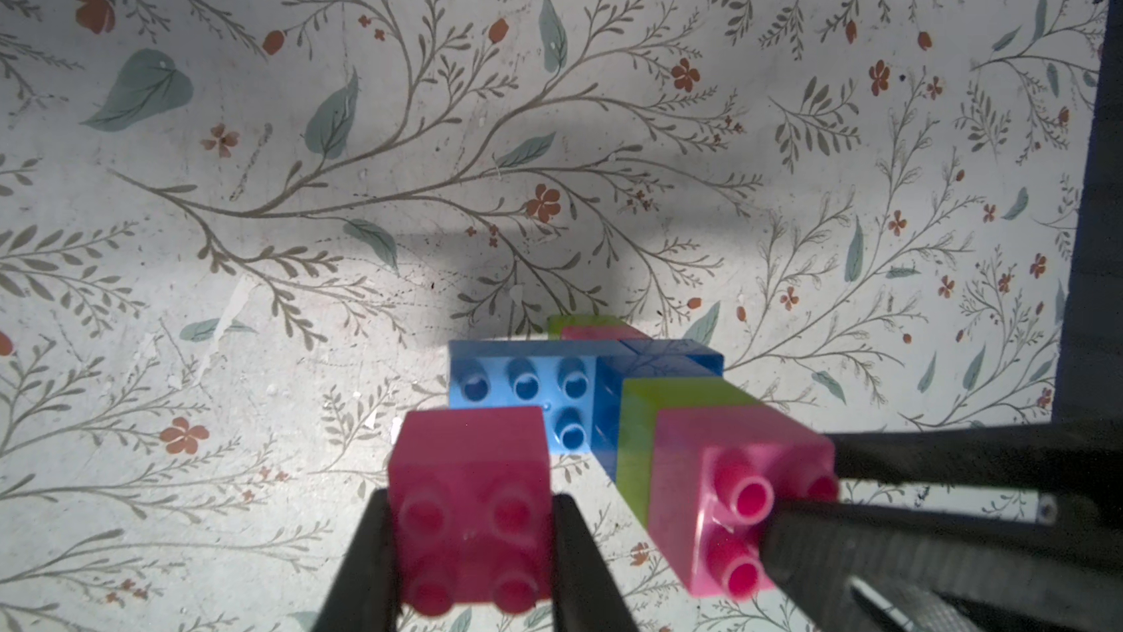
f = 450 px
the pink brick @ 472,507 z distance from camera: 8cm
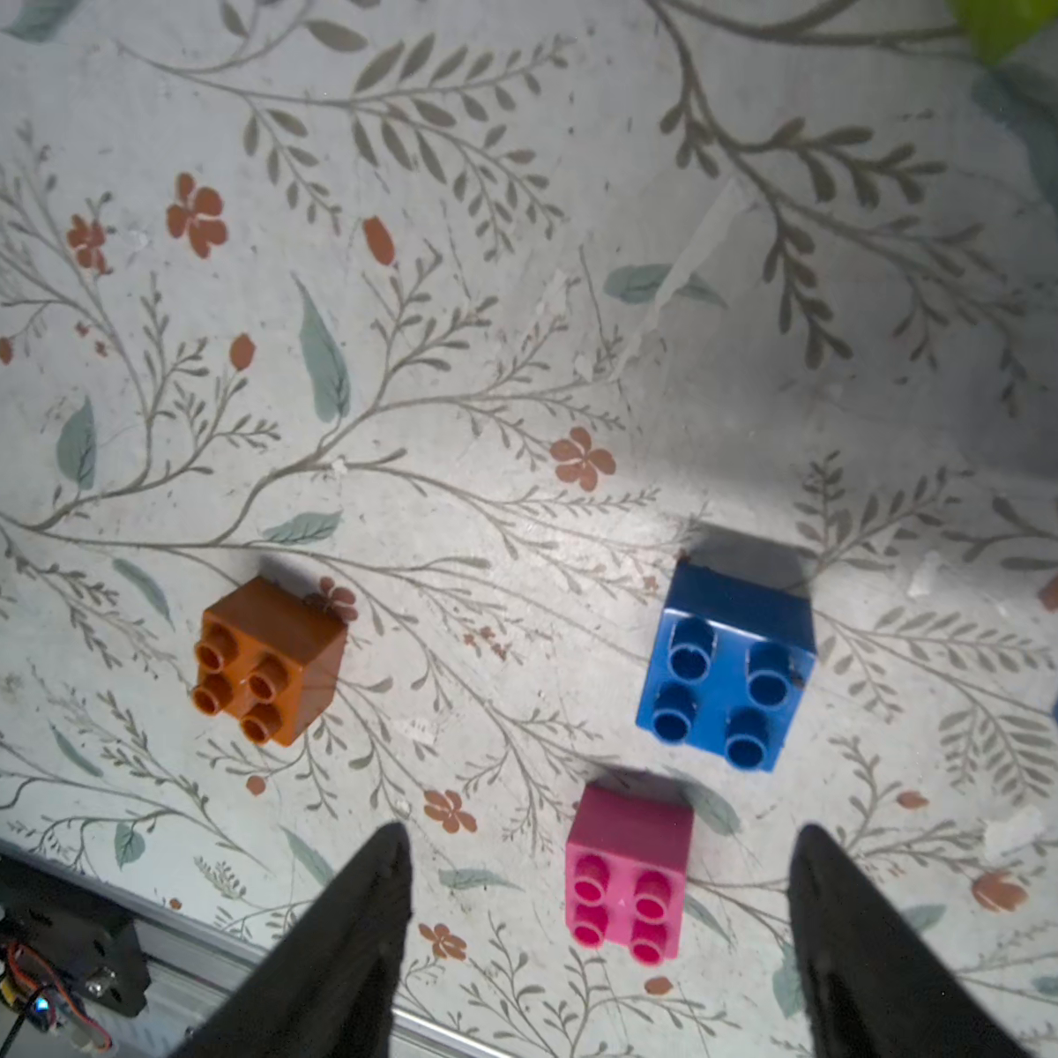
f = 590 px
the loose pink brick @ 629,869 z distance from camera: 15cm
